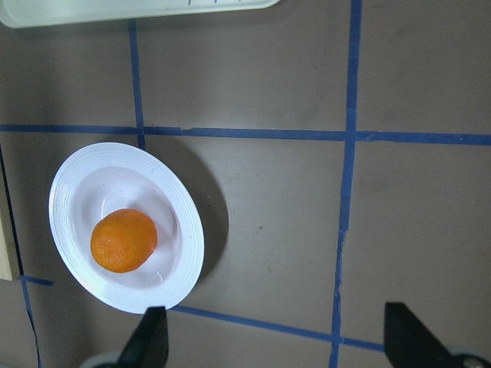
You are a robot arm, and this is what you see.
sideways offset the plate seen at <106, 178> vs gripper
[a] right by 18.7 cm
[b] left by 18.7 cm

[b]

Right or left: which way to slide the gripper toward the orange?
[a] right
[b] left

[b]

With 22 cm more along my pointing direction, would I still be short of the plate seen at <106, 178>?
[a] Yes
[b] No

[a]

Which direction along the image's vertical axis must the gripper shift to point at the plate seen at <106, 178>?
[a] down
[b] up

[b]

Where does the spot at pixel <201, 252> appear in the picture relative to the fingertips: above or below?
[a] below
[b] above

[b]

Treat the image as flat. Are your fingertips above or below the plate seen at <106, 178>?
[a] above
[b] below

[b]

